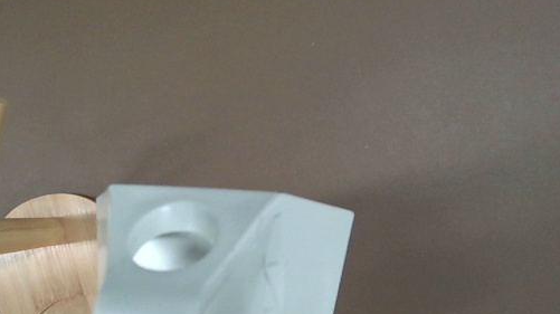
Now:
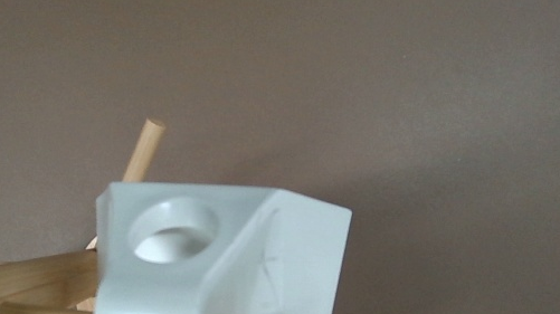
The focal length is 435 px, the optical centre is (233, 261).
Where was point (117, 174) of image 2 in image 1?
[34, 155]
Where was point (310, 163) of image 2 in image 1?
[219, 148]
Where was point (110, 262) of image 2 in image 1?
moved
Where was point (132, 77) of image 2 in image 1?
[48, 61]
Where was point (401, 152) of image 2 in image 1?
[310, 138]
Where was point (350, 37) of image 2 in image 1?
[260, 24]
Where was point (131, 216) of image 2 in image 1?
moved
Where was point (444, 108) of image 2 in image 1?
[353, 96]
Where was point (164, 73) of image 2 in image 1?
[79, 57]
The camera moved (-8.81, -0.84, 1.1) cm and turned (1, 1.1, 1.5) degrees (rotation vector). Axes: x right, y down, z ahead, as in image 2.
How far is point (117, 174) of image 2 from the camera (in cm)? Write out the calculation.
In image 1: (34, 155)
Lens distortion: small
With the camera's turn undone = (34, 155) rotated by (-1, -1.1, -1.5) degrees = (22, 167)
Shift in x = 22 - 117 = -95 px
Pixels from centre = 22 - 233 = -211 px
Depth = (focal length × move right - pixels from centre × move ahead) / shift = (435 × (-8.81) - (-211) × 1.1) / (-95) = (-3832.35 - (-232.1)) / (-95) = -3600.25 / (-95) = 37.9 cm
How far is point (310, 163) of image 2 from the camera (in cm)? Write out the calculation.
In image 1: (219, 148)
Lens distortion: small
With the camera's turn undone = (219, 148) rotated by (-1, -1.1, -1.5) degrees = (208, 156)
Shift in x = 208 - 310 = -102 px
Pixels from centre = 208 - 233 = -25 px
Depth = (focal length × move right - pixels from centre × move ahead) / shift = (435 × (-8.81) - (-25) × 1.1) / (-102) = (-3832.35 - (-27.5)) / (-102) = -3804.85 / (-102) = 37.3 cm
